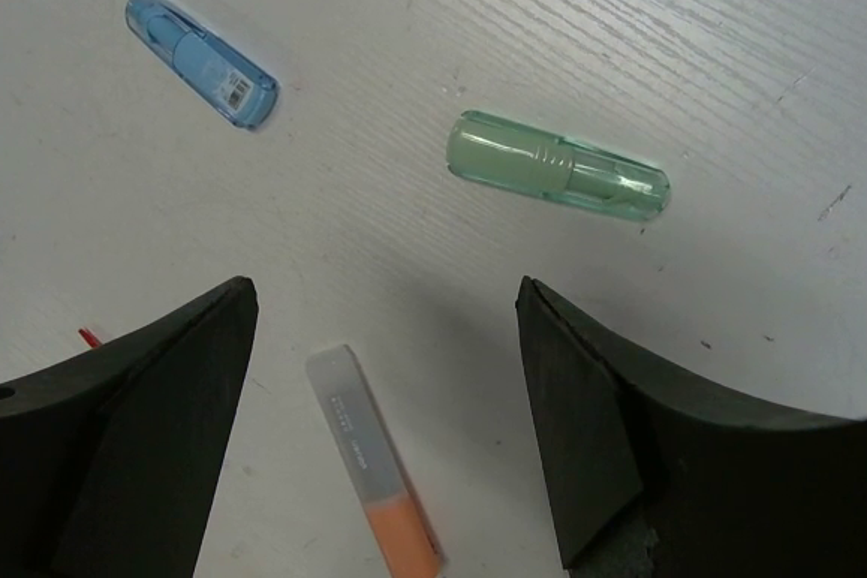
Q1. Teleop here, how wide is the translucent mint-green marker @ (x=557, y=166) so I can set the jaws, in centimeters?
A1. 2.5 cm wide.

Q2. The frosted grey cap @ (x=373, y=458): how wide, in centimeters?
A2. Maybe 2.3 cm.

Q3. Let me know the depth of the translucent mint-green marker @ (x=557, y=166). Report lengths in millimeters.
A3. Approximately 223 mm.

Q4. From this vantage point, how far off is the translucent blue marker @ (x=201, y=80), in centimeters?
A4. It's roughly 26.3 cm from the lens.

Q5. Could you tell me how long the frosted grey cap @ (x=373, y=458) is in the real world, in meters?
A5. About 0.073 m, I think.

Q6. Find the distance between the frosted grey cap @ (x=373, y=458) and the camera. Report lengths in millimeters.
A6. About 273 mm.

